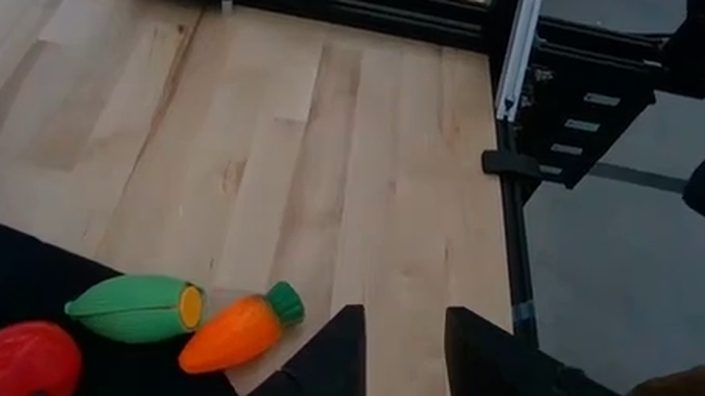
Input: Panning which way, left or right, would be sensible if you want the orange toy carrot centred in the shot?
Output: left
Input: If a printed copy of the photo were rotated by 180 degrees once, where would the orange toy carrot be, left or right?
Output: right
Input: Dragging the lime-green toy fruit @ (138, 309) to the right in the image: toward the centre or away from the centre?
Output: toward the centre
